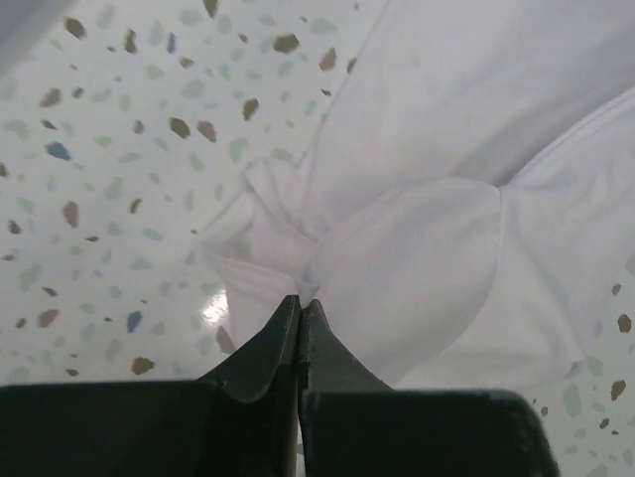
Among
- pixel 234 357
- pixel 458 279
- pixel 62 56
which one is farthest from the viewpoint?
pixel 62 56

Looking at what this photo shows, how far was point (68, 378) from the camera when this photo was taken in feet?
1.06

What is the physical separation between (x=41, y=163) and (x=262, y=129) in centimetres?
18.6

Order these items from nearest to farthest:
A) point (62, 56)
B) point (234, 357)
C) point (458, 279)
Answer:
point (234, 357) → point (458, 279) → point (62, 56)

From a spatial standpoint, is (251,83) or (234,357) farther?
(251,83)

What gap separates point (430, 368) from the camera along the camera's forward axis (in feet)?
0.82

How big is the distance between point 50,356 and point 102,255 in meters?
0.10

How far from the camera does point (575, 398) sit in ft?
1.08

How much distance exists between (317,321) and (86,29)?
0.34 m

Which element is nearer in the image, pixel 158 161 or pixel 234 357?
pixel 234 357

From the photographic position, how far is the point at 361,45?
321 millimetres

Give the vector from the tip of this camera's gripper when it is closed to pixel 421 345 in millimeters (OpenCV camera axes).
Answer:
(69, 40, 93)

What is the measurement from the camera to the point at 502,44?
32.3 cm

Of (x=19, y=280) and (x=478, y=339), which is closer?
(x=478, y=339)

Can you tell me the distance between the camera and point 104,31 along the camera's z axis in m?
0.32

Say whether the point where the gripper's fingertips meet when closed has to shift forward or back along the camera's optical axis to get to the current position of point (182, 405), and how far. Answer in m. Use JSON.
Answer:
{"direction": "back", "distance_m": 0.115}

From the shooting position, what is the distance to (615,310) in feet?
1.08

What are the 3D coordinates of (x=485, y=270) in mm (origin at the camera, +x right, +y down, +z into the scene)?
(99, 18, 236)

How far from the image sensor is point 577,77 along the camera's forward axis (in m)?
0.32

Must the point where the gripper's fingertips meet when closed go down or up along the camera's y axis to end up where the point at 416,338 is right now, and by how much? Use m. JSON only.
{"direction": "down", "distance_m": 0.035}

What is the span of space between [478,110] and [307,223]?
173mm

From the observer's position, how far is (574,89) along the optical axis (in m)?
0.32

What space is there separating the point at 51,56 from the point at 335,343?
0.36m

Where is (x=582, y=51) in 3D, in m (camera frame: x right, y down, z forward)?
(0.219, -0.161, 0.324)

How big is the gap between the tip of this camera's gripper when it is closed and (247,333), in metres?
0.19

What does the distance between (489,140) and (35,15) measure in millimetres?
391

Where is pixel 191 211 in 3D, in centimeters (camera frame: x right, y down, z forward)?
(-11.0, -2.5, 32.1)
